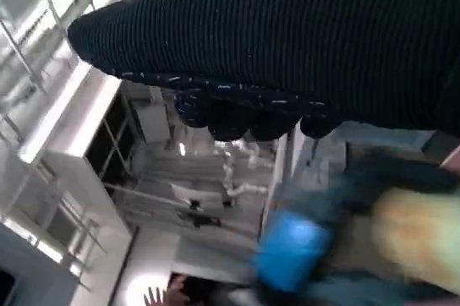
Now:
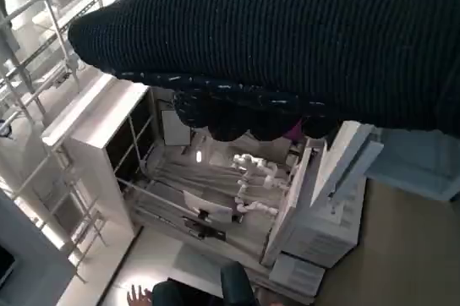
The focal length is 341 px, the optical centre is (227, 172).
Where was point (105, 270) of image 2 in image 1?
[108, 276]
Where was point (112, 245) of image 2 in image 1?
[110, 250]
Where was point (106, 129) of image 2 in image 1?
[83, 137]
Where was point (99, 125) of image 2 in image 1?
[75, 134]
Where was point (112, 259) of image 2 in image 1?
[114, 263]
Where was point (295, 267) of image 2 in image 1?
hidden
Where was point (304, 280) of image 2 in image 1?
hidden
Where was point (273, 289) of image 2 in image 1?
hidden
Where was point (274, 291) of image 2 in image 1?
hidden
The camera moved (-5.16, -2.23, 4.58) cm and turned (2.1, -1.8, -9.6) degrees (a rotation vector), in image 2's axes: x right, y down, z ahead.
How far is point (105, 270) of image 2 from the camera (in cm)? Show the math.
In image 1: (108, 276)
Lens distortion: small
With the camera's turn undone = (108, 276) rotated by (-2.1, 1.8, 9.6) degrees = (102, 268)
Parallax in x = 102 - 105 = -3 px, too small to triangulate
Estimated depth ≈ 423.2 cm
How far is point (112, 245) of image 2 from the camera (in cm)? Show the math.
In image 1: (110, 250)
Lens distortion: small
With the camera's turn undone = (110, 250) rotated by (-2.1, 1.8, 9.6) degrees = (109, 243)
Parallax in x = 109 - 112 = -3 px, too small to triangulate
Estimated depth ≈ 442.0 cm
